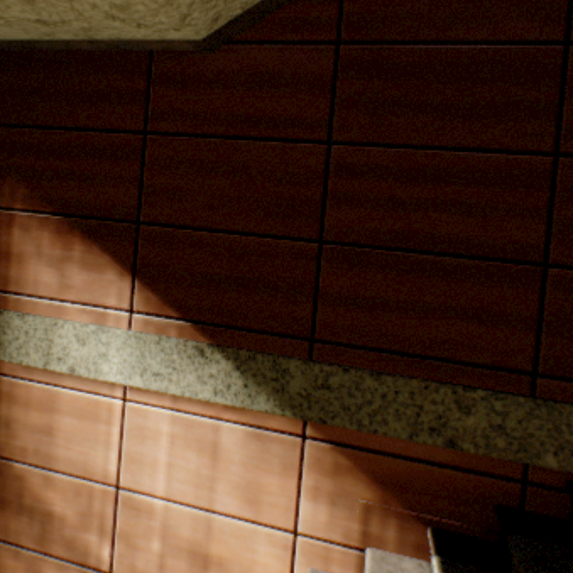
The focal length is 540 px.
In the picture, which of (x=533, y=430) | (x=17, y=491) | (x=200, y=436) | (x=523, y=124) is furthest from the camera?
(x=17, y=491)

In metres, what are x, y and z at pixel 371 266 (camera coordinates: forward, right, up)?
(2.77, 0.40, 0.12)

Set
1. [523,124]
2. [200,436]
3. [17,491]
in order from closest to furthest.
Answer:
[523,124]
[200,436]
[17,491]

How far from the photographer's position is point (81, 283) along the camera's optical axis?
3008mm

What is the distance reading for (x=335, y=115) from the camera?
8.78 feet

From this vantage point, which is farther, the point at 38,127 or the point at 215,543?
the point at 215,543

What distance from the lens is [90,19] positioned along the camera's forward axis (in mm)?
2212

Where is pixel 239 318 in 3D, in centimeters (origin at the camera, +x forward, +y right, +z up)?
(291, -27, -15)

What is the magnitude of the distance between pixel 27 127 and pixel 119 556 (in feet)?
8.26

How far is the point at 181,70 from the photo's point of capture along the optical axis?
2.74 meters

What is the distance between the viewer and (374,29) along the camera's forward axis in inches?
102

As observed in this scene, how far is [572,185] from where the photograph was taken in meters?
2.60

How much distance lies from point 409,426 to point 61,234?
2.10 meters

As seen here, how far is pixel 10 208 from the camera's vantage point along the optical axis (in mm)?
3001

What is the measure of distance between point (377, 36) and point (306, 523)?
8.12 feet

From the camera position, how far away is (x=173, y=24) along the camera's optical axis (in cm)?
225

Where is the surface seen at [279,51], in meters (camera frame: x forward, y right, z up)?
(2.66, -0.04, 1.22)

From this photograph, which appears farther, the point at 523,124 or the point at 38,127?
the point at 38,127

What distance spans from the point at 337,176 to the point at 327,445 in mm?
1355

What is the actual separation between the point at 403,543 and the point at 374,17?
2.57 metres

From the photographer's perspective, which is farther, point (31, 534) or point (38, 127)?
point (31, 534)

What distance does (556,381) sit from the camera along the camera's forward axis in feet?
9.02

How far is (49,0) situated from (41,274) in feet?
5.27
